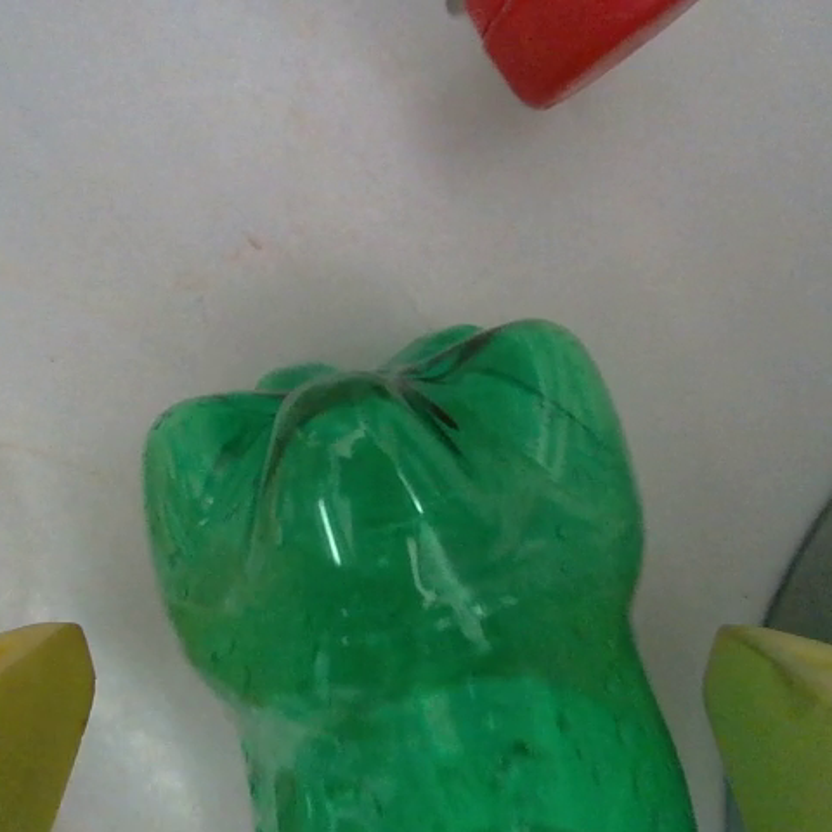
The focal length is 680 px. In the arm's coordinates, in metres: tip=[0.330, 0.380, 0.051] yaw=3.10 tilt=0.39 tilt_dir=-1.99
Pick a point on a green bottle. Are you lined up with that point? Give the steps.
Green bottle: pixel (394, 574)
Spot straight below the gripper: (399, 659)
Gap right in the image ≈ -0.004 m
Gap up in the image ≈ 0.020 m
Image right, in the arm's axes = (cos(yaw), sin(yaw)) = (cos(3.10), sin(3.10)) = (-0.999, 0.042)
Image up, in the arm's axes = (-sin(yaw), cos(yaw)) = (-0.042, -0.999)
Move = gap right * image right + gap up * image up = -0.004 * (-0.999, 0.042) + 0.020 * (-0.042, -0.999) = (0.003, -0.020) m
Goal = tip + move = (0.330, 0.380) + (0.003, -0.020) = (0.333, 0.360) m
Distance to move = sqrt(0.003^2 + (-0.020)^2) = 0.02022 m
Lined up (within 0.02 m)? 0.02022 >= 0.02, so no
